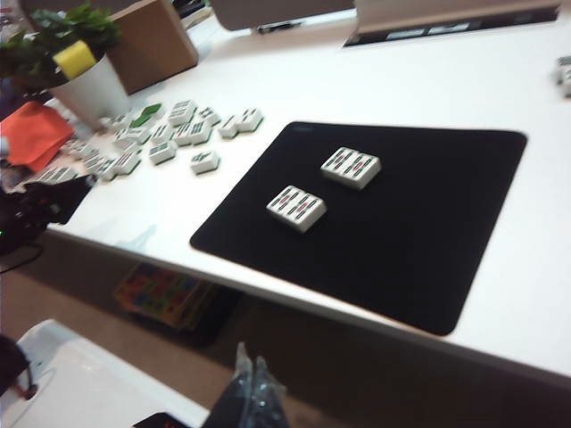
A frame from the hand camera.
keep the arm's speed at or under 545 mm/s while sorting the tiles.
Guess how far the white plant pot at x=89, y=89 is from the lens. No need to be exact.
92 cm
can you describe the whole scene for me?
a white table has a black mat on it with two small groups of mahjong-style tiles, and more tiles are scattered off to the left. a white pot with a green plant and a brown box sit at the upper left, near something bright orange. black gripper fingertips poke in at the bottom.
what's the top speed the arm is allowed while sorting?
the arm can go up to 545 mm/s.
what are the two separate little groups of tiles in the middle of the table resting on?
on the black mat
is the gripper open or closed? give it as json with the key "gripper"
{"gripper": "closed"}
